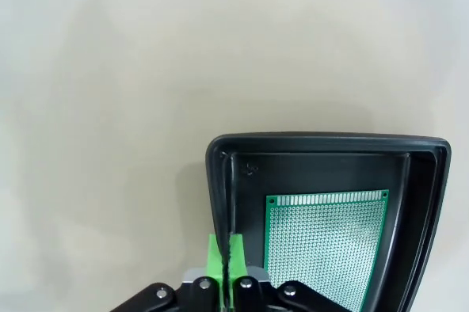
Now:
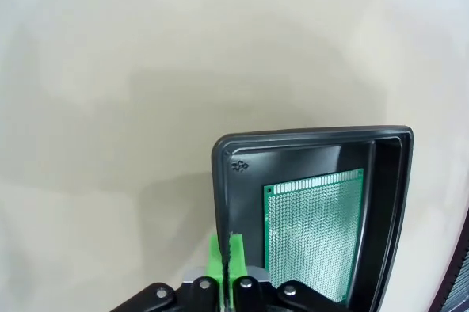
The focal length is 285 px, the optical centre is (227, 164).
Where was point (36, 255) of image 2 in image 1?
[2, 247]
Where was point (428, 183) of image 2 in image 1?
out of view
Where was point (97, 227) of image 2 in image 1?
[51, 225]
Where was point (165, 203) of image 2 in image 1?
[114, 205]
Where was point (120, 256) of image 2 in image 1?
[75, 260]
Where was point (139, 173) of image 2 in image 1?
[86, 168]
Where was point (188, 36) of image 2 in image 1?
[137, 13]
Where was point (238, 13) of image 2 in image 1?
out of view
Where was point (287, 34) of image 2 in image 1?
[259, 1]
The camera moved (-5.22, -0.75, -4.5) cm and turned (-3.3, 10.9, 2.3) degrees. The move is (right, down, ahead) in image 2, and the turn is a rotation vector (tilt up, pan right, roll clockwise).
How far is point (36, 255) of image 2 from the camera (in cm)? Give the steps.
In image 1: (2, 247)
Lens distortion: too large to triangulate
Depth by eye ≈ 17.8 cm
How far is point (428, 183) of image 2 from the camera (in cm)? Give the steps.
In image 1: out of view, so can't triangulate
Depth by eye ≈ 24.9 cm
